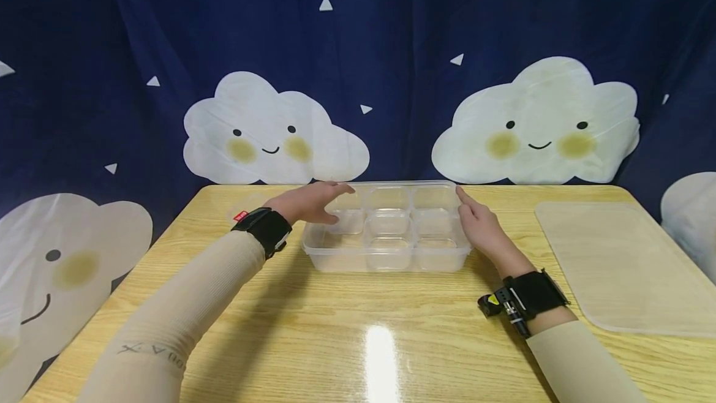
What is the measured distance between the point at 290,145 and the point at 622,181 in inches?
29.08

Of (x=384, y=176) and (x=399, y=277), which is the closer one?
(x=399, y=277)

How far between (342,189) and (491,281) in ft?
0.993

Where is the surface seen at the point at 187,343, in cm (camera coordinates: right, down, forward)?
(-16.4, 15.1, 28.4)

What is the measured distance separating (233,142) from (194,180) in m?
0.161

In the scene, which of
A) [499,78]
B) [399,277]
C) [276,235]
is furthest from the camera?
[499,78]

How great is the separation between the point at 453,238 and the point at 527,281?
0.593ft

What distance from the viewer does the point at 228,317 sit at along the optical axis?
477 millimetres

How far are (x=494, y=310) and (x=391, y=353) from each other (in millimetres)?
163

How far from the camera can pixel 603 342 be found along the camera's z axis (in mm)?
395

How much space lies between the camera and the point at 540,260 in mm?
503

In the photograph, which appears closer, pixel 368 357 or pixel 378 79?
pixel 368 357

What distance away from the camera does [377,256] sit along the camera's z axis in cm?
53.5

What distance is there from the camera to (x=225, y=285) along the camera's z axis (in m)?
0.322

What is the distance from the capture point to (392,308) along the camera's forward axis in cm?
46.2

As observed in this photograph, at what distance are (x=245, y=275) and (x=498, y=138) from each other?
56.6cm

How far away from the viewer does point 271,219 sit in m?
0.394

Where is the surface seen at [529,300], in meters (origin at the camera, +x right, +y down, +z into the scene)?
(0.214, 0.138, 0.363)

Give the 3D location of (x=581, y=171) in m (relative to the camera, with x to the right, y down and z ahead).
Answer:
(0.493, -0.073, 0.640)

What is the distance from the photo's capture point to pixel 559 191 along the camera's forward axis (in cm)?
63.6

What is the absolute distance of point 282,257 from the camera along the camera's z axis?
0.560 m

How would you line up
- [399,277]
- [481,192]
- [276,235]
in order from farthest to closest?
[481,192] → [399,277] → [276,235]

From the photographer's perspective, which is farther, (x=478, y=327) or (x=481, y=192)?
(x=481, y=192)
